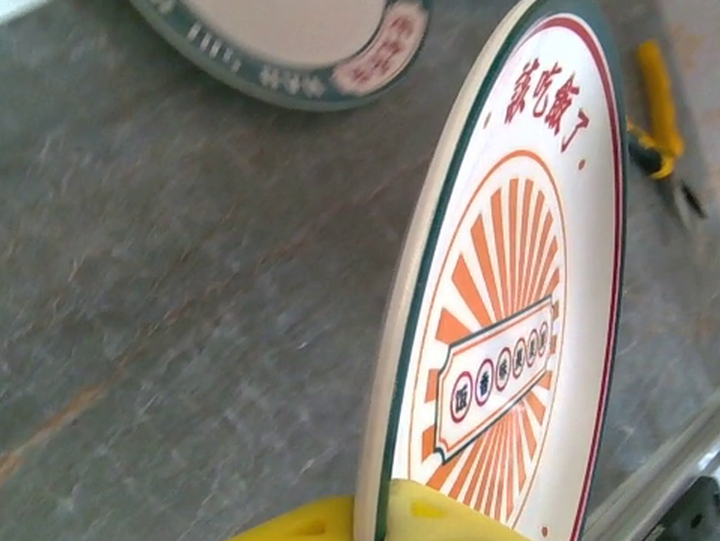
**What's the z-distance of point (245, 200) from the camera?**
26.8 centimetres

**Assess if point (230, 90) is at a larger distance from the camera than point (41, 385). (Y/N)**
Y

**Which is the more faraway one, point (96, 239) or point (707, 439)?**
point (707, 439)

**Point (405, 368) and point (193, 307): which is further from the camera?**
point (193, 307)

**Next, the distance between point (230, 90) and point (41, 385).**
14.8 centimetres

